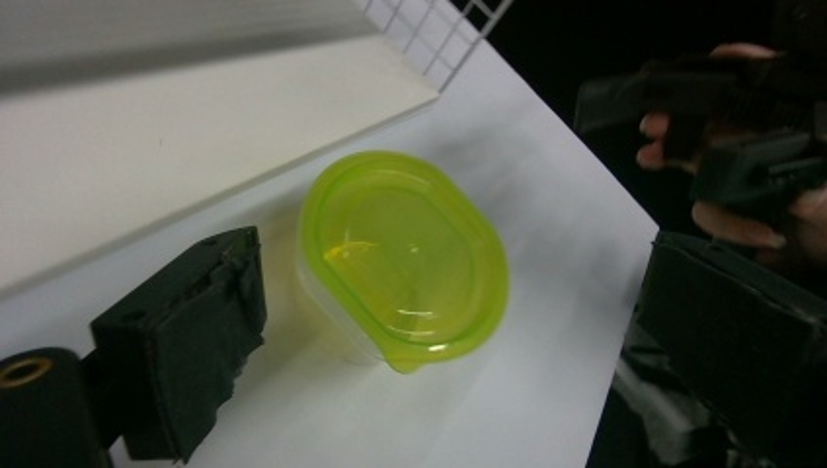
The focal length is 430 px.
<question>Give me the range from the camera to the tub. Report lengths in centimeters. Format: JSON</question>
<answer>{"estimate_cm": 18.8}</answer>
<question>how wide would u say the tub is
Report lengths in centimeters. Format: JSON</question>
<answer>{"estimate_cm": 10.1}</answer>
